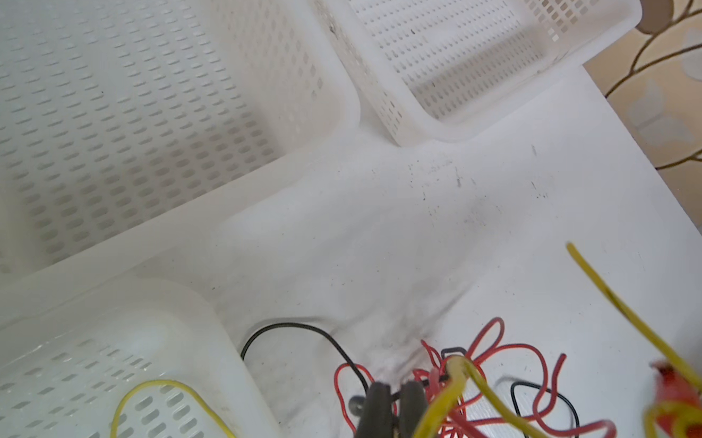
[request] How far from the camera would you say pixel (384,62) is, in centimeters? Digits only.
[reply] 25.8
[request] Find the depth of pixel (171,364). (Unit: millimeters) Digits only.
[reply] 264
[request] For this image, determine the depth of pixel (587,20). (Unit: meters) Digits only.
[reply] 0.390
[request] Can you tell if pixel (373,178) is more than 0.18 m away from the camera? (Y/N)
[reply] Y
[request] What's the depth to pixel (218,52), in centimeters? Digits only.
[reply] 33.9
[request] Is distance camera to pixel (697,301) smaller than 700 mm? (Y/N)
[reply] Y
